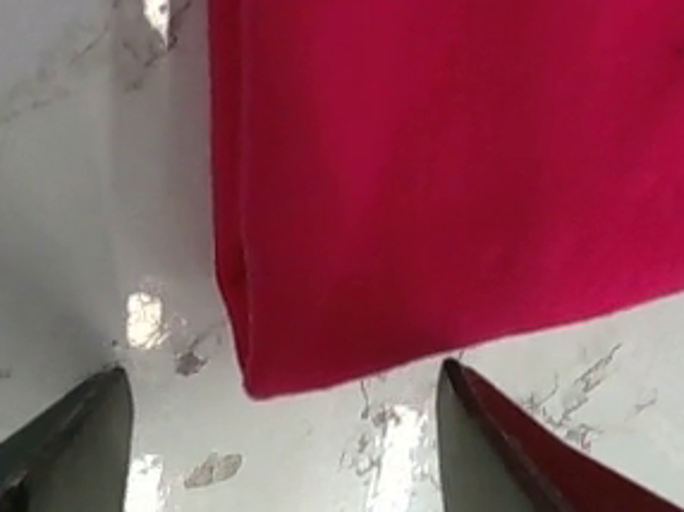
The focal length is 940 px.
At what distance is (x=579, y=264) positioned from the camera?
0.502ft

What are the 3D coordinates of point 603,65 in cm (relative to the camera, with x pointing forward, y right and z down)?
(14.2, 3.9, -2.8)

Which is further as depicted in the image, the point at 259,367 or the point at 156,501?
the point at 156,501

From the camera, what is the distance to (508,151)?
14.0 centimetres

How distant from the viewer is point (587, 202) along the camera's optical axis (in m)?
0.15

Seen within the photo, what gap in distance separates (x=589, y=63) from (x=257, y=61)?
51 mm

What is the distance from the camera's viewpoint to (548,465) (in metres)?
0.10

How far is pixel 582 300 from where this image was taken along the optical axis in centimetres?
15.8

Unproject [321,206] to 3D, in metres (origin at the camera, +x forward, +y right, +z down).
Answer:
(0.131, -0.003, -0.007)

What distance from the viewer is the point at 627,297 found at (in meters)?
0.17

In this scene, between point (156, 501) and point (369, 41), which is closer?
point (369, 41)

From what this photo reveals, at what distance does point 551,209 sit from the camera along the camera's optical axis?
147 mm

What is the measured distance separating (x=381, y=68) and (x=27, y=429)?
0.07 meters

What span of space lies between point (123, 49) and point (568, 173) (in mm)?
69

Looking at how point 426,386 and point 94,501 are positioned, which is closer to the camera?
point 94,501

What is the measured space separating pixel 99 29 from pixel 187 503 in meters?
0.09

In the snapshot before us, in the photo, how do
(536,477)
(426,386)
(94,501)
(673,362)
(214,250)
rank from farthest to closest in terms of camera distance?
(673,362) → (426,386) → (214,250) → (94,501) → (536,477)

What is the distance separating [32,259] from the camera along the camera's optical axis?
0.14m

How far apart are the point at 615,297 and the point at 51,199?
0.09m

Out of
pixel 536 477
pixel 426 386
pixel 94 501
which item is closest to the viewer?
pixel 536 477

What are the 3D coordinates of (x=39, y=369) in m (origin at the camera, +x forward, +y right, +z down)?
(0.143, -0.047, 0.018)

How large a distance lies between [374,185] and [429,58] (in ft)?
0.06

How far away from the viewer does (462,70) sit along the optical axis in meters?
0.13
